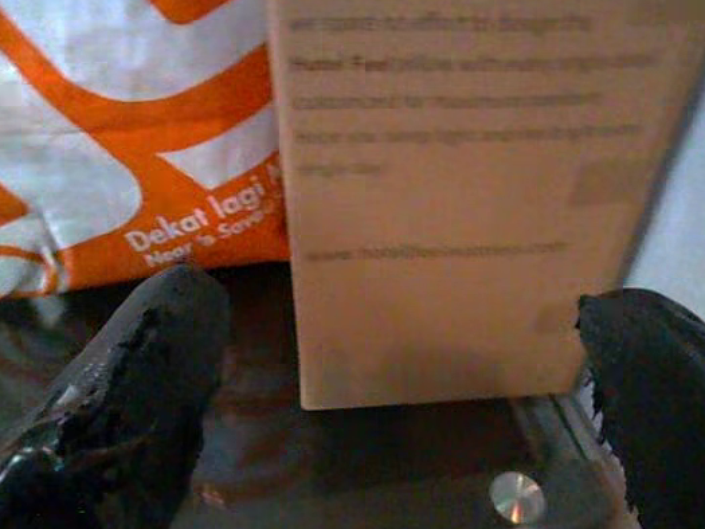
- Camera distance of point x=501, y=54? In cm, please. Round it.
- 23 centimetres.
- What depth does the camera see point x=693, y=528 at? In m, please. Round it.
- 0.07 metres.
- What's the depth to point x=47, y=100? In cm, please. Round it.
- 35 centimetres.
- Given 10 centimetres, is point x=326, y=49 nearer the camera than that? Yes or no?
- No.
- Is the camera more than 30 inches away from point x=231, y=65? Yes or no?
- No.
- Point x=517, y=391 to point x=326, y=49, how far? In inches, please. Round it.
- 11 inches.
